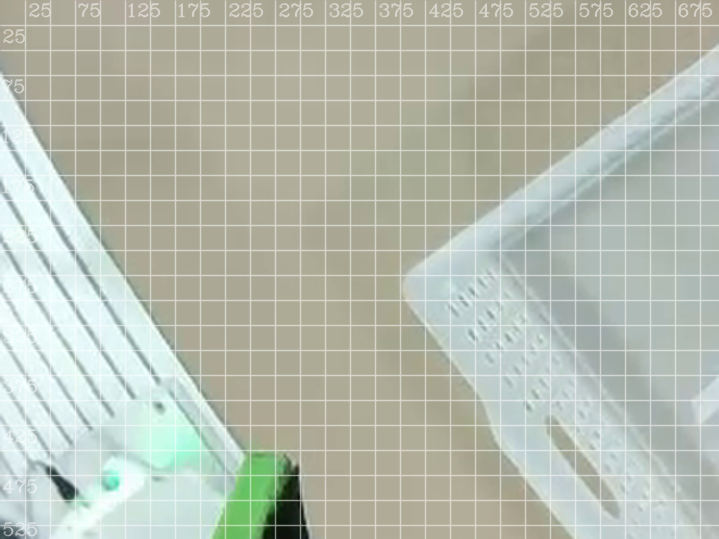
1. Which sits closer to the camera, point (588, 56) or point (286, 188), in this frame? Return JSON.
{"value": "point (588, 56)"}
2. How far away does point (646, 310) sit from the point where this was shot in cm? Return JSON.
{"value_cm": 38.2}
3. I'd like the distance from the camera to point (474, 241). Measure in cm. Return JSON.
{"value_cm": 33.6}
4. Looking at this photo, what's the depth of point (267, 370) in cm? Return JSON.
{"value_cm": 46.3}
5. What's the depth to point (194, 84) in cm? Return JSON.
{"value_cm": 44.1}
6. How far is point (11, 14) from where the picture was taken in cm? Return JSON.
{"value_cm": 47.5}
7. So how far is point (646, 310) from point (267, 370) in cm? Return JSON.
{"value_cm": 19.1}
